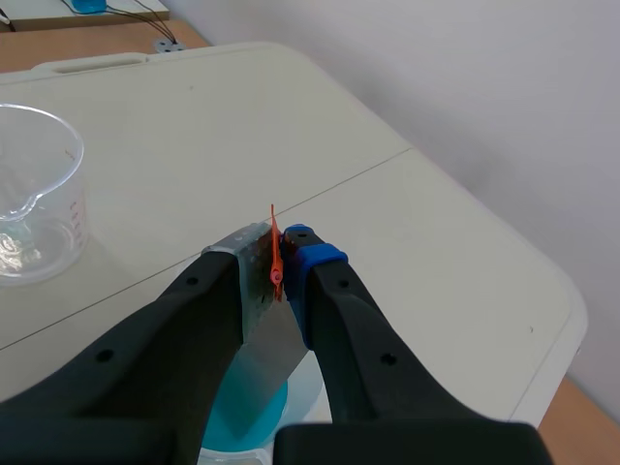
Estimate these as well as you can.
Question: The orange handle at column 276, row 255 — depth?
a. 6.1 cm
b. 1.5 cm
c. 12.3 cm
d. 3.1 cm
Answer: c.

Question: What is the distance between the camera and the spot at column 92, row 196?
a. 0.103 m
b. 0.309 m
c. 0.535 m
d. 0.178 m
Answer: b.

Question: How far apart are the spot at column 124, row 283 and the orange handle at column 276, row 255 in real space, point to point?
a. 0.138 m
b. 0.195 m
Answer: b.

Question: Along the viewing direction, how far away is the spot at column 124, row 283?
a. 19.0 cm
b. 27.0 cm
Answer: b.

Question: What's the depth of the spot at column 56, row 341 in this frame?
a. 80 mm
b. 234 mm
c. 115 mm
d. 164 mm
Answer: b.

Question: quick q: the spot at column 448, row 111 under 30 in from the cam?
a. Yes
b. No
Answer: a.

